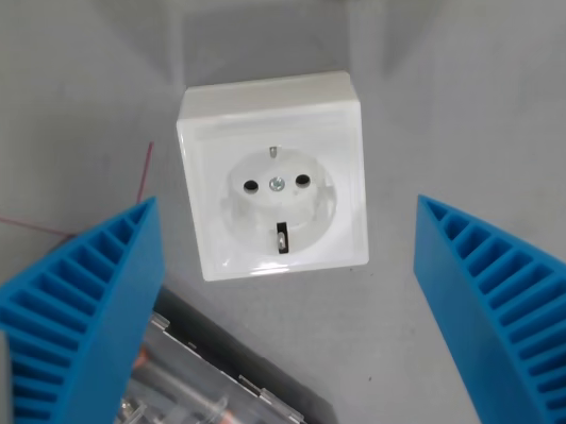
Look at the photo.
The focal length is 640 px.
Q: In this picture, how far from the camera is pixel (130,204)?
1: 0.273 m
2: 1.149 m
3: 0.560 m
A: 1: 0.273 m
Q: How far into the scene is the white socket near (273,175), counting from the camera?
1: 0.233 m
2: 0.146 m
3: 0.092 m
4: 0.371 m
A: 1: 0.233 m
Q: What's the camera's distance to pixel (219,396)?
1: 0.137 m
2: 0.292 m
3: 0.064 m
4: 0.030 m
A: 2: 0.292 m
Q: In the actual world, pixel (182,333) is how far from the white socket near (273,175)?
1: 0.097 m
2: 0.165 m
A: 1: 0.097 m
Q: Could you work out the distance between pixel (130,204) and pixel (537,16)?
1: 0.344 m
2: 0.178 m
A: 2: 0.178 m
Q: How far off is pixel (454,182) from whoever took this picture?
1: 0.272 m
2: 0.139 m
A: 1: 0.272 m
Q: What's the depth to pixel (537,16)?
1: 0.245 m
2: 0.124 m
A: 1: 0.245 m
